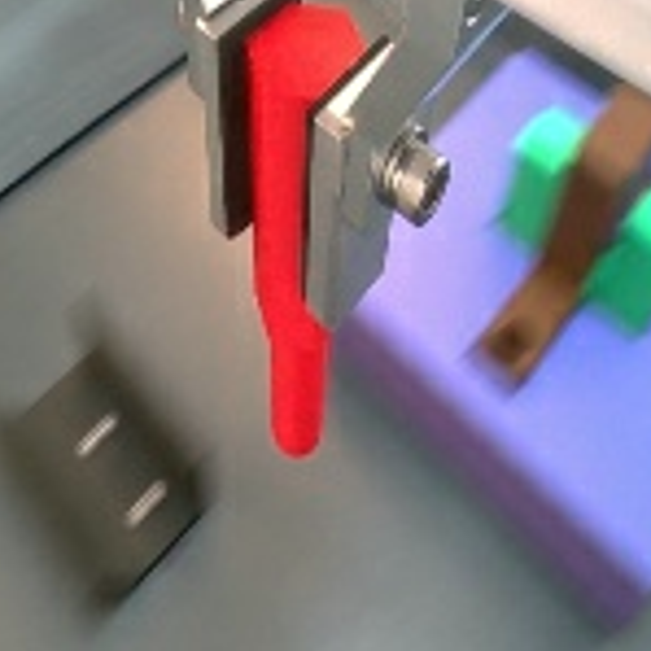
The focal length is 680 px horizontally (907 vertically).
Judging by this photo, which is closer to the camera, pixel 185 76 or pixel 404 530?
pixel 404 530

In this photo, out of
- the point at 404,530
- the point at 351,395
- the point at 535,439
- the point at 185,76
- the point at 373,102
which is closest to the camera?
the point at 373,102

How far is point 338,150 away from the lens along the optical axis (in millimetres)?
114

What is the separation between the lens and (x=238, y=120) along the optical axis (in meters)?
0.14

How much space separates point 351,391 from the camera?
0.46 m

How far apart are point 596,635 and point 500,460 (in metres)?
0.09

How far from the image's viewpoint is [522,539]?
0.41 meters

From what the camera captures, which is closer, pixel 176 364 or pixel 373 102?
pixel 373 102

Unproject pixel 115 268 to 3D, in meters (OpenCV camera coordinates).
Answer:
(-0.155, -0.032, 0.493)

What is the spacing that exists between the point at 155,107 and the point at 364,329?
10.45 inches

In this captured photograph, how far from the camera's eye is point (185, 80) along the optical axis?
0.59 meters

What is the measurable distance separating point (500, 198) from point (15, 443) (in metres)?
0.33

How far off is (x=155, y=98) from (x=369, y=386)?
0.915ft

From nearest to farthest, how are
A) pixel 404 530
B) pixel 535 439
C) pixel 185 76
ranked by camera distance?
1. pixel 535 439
2. pixel 404 530
3. pixel 185 76

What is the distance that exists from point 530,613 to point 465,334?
0.13 meters

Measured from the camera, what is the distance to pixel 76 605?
1.232ft

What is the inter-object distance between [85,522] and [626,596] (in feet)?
0.98

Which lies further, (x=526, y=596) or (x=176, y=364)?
(x=176, y=364)

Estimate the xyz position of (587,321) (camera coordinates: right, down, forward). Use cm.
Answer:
(15.6, -0.1, 42.4)

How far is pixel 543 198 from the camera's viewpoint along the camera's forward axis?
0.42 metres

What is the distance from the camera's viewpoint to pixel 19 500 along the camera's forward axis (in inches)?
15.85

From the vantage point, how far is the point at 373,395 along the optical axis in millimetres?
455

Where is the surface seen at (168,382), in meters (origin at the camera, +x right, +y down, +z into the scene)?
(-0.106, 0.029, 0.451)
